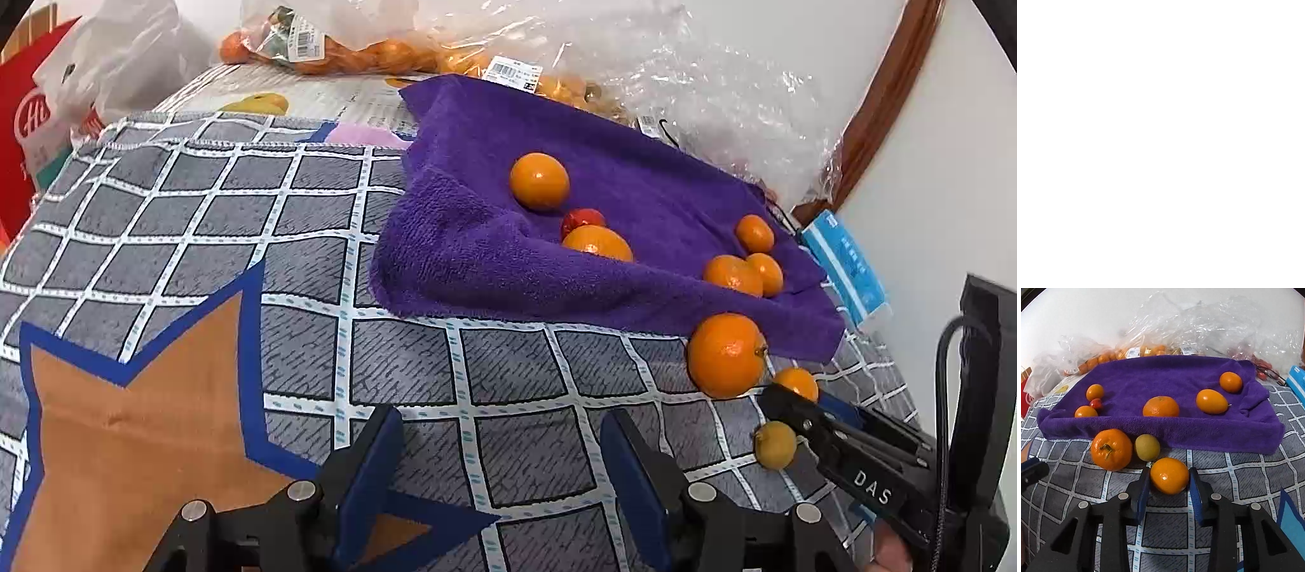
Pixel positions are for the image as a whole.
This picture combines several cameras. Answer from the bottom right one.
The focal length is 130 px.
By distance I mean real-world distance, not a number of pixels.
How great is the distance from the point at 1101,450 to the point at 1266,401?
199 millimetres

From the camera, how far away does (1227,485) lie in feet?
0.353

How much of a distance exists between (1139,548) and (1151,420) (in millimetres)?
115

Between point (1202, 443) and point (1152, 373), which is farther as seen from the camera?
point (1152, 373)

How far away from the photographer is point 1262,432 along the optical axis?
4.36 inches

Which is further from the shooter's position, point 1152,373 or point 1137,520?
point 1152,373

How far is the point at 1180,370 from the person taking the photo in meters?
0.262

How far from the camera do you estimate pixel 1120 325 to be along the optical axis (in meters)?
0.349

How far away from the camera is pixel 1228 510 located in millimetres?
58

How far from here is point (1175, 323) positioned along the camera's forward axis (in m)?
0.297

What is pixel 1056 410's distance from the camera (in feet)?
0.559

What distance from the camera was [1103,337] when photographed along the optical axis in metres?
0.387

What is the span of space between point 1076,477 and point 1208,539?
0.149m

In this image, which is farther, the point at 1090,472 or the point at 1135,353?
the point at 1135,353

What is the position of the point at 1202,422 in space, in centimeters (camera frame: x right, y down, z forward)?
(3.6, -0.7, 11.8)

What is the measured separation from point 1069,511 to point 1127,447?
0.098 metres

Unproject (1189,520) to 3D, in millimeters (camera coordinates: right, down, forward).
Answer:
(22, 75, 92)

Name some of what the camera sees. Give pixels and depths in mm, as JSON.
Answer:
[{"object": "stem", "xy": [1111, 450], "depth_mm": 110}, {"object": "purple towel", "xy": [1167, 375], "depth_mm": 255}, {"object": "checked bedcover", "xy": [1232, 484], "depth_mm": 107}, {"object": "small orange", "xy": [1170, 476], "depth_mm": 99}, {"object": "yellowish fruit", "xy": [1147, 447], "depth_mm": 125}]
